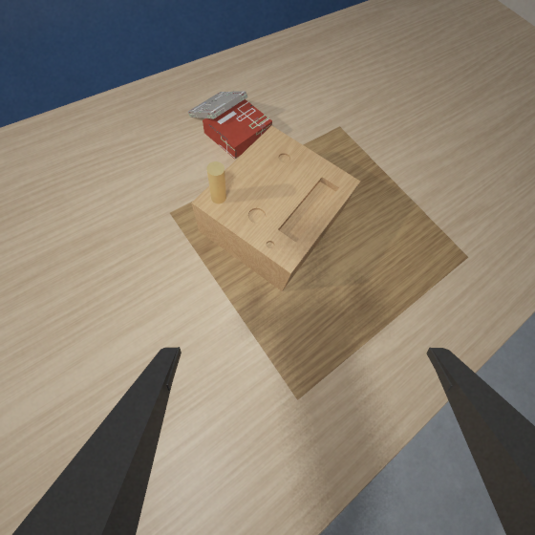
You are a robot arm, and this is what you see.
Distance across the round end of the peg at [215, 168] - 2 cm
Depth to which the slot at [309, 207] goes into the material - 1 cm
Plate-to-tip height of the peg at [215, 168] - 6 cm
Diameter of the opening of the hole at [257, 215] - 2 cm
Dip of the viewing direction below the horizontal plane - 68°
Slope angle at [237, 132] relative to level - 0°
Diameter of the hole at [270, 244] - 1 cm
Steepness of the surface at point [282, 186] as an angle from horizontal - 0°
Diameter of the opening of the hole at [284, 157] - 2 cm
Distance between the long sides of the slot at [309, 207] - 3 cm
